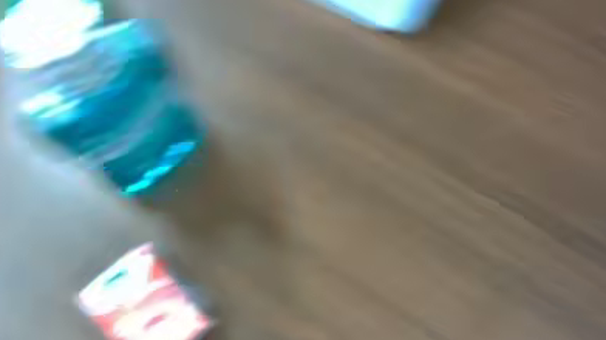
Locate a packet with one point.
142,312
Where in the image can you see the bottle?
112,105
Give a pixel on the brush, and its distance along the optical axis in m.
Brush not visible.
